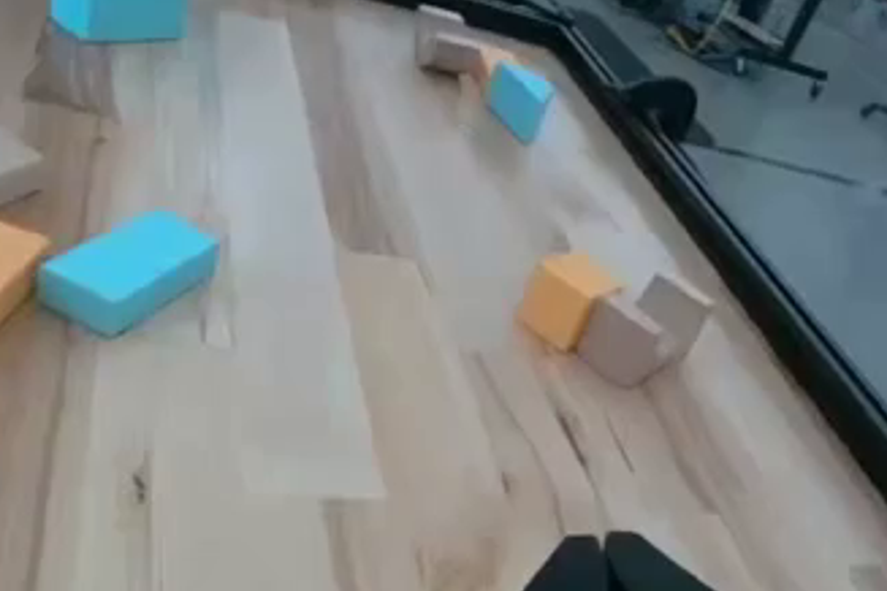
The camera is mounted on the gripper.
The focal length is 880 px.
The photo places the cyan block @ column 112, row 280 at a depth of 29.2 cm.
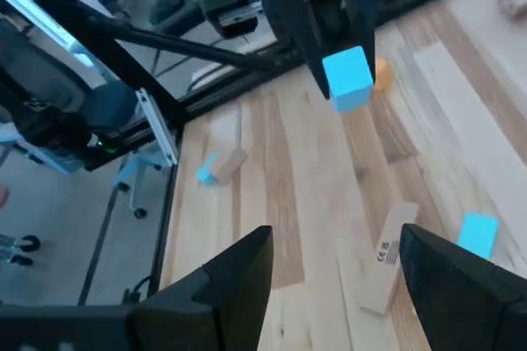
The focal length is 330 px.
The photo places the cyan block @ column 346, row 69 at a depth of 22.8 cm.
